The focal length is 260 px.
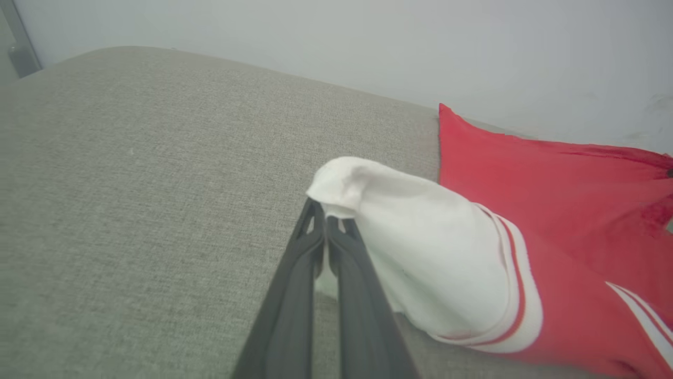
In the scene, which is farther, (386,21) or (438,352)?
(386,21)

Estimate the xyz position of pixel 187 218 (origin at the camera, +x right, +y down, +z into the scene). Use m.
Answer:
(-0.092, 0.024, 0.162)

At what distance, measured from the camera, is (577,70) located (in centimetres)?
52.0

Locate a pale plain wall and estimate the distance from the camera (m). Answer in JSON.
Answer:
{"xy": [315, 36], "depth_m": 0.509}

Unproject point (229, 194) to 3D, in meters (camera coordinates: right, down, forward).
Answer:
(-0.073, 0.010, 0.182)

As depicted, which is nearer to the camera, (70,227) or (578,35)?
(70,227)

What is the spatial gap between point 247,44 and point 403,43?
12.36 inches

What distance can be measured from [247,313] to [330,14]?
0.52m

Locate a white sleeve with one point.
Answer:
(421,248)

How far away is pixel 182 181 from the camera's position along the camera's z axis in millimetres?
182

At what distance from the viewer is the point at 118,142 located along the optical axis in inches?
7.79

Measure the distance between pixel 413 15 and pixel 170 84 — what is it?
0.43 meters

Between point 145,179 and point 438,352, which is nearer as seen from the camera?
point 438,352

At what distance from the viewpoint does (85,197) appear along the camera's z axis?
0.16 meters

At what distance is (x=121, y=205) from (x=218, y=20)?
1.584 ft

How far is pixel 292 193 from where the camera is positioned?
0.20 m

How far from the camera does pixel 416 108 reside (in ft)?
1.28

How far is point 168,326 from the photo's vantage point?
0.396 feet

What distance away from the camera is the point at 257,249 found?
15.7 centimetres
